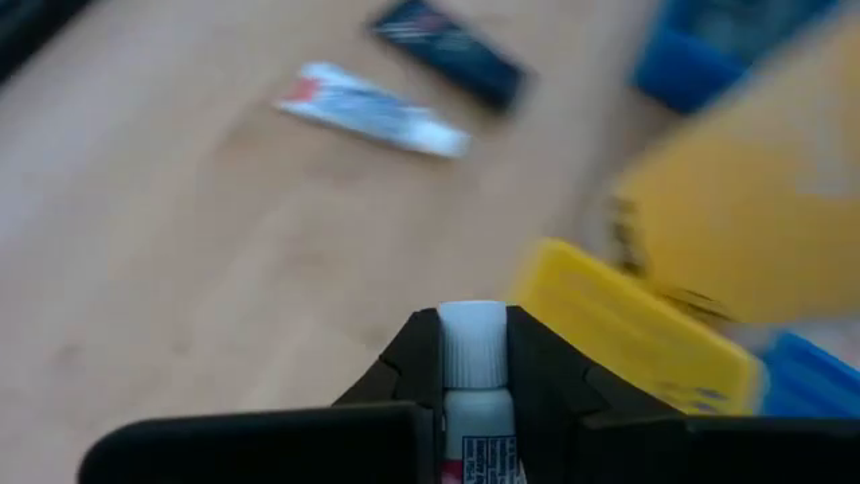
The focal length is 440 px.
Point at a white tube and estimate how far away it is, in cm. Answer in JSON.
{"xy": [332, 98], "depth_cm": 24.9}
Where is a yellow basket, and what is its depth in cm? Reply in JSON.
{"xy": [655, 347], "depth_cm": 21.8}
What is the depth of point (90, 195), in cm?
22.9
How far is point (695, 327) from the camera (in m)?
0.19
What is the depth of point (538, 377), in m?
0.07
